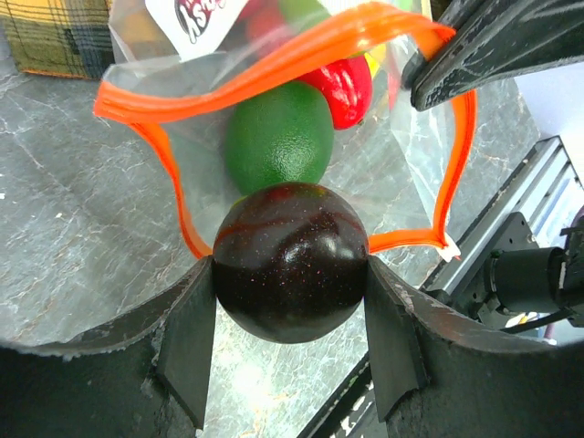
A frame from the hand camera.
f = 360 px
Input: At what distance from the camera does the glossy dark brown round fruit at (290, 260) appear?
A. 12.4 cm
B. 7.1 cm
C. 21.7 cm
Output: A
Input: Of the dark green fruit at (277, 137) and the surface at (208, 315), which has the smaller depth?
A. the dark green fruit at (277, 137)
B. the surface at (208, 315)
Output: B
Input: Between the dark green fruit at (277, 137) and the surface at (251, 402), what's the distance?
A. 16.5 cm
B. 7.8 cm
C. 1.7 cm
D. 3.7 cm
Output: A
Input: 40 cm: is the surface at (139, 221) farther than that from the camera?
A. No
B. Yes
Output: A
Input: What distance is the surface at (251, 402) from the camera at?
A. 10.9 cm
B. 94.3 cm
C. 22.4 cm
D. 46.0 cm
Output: C
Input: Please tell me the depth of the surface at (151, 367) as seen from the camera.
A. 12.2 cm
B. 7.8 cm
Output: B
